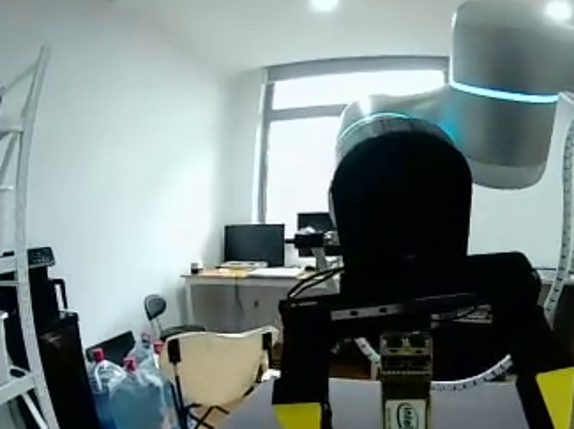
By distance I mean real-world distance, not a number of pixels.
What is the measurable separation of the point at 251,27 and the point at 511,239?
8.726 feet

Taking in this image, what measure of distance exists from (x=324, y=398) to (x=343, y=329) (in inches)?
2.16

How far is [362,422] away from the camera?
17.65 inches

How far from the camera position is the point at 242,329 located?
3.208 meters

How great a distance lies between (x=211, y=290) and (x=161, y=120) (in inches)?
56.70

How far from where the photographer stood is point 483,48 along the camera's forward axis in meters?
0.240

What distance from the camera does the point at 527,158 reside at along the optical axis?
0.264 metres

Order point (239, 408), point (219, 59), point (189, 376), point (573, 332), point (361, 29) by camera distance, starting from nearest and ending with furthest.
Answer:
point (239, 408) < point (189, 376) < point (573, 332) < point (361, 29) < point (219, 59)

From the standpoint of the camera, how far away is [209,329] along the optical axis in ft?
9.929

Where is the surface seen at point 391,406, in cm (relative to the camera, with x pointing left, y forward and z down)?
(-2.7, 8.9, 5.2)

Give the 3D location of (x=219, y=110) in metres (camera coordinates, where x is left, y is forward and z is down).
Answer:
(0.665, 3.365, -0.975)

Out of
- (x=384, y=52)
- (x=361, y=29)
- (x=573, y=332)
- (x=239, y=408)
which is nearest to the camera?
(x=239, y=408)

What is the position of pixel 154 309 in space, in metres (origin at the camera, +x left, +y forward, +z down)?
(0.882, 2.251, 0.548)

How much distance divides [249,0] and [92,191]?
1.549 metres

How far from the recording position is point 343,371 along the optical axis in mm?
2682

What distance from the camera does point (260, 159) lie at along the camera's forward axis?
137.06 inches

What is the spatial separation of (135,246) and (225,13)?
5.624 ft

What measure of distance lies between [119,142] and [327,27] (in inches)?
66.04

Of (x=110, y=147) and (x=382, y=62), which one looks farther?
(x=382, y=62)

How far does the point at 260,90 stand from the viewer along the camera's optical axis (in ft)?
11.453

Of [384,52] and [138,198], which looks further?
[384,52]

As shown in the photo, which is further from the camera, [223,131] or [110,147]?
[223,131]

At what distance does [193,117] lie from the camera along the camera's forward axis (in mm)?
3021
